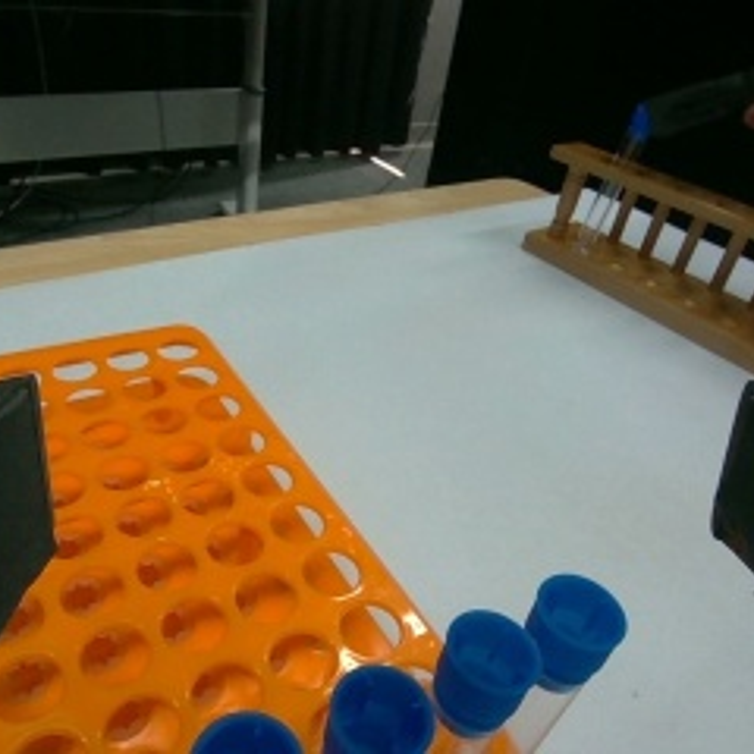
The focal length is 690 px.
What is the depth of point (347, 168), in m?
2.613
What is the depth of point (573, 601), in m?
0.132
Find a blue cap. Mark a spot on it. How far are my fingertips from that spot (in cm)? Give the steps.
Where the fingertips would meet: pixel (375, 423), depth ~ 11.4 cm
Blue cap: pixel (491, 667), depth ~ 11.8 cm
Forward = object depth - fingertip depth = 11.8 - 11.4 = 0.4 cm
Right of the fingertips ~ 2.1 cm
Down from the fingertips ~ 4.3 cm
Distance = sqrt(forward**2 + right**2 + down**2) = sqrt(0.4**2 + 2.1**2 + 4.3**2) = 4.8 cm
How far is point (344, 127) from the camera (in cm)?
260.8
